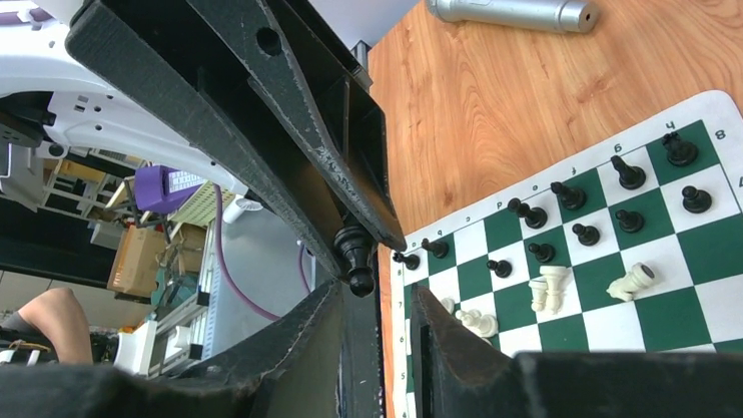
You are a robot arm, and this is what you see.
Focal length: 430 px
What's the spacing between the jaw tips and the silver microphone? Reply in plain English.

The distance from the fingertips to the silver microphone is 36.0 centimeters.

